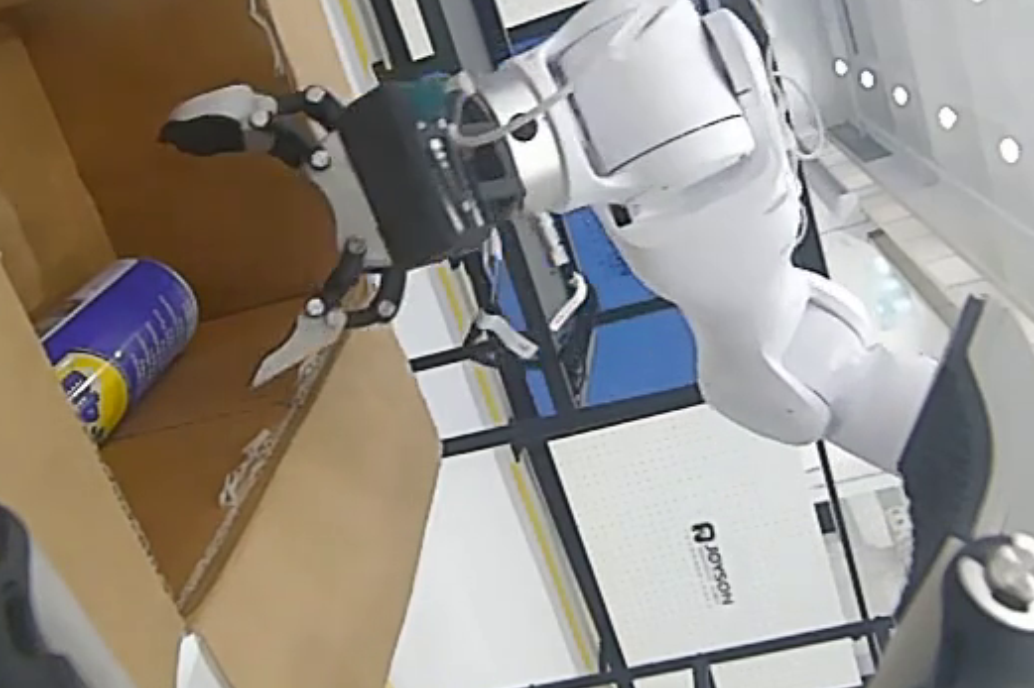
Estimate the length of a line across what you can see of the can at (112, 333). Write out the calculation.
Actual size ≈ 6.0 cm
Endpoints: (75, 296), (158, 379)
Size in pixels = √((158 - 75)² + (379 - 296)²) = 117 px
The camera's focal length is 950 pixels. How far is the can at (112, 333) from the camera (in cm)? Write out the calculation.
Depth = focal length · actual size / size in pixels = 950 · 6.0 / 117 = 48.7 cm
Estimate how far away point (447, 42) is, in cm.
111.1
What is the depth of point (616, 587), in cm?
370.5
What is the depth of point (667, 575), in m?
3.662
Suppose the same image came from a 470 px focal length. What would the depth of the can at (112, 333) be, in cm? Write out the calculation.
Depth = focal length · actual size / size in pixels = 470 · 6.0 / 117 = 24.1 cm
